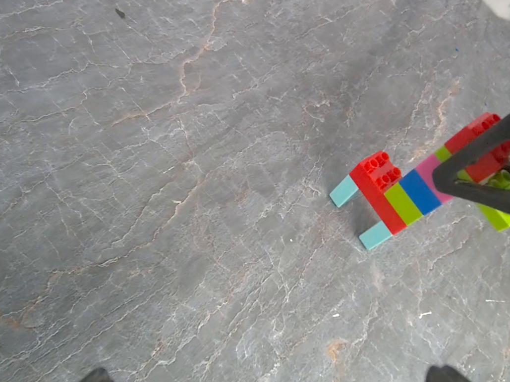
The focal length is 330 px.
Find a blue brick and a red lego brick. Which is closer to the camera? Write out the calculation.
Blue brick: at (427, 203), depth ≈ 25.3 cm
Red lego brick: at (374, 176), depth ≈ 28.9 cm
Compare the depths: 25.3 < 28.9
Closer to the camera: blue brick
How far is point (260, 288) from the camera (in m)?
0.281
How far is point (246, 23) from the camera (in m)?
0.405
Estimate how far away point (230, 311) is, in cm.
26.6
